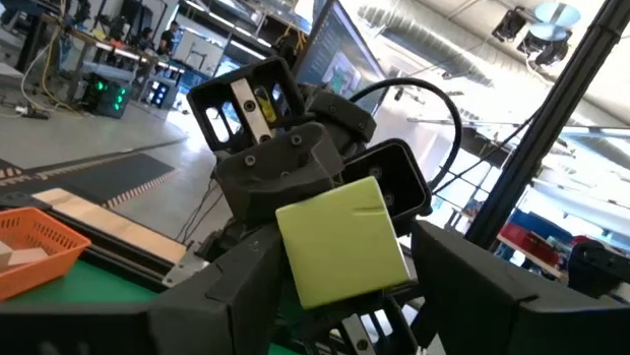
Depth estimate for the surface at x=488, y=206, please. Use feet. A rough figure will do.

2

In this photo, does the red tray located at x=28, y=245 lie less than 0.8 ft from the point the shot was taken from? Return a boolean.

False

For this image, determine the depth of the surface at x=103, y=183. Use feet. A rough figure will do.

9

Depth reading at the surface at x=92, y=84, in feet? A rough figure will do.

13

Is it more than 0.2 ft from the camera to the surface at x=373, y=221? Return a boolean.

True

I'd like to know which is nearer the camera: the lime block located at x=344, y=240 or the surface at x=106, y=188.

lime block located at x=344, y=240

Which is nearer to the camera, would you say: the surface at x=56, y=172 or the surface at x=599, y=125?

surface at x=56, y=172

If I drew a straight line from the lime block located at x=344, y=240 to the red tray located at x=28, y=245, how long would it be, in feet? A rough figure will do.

2

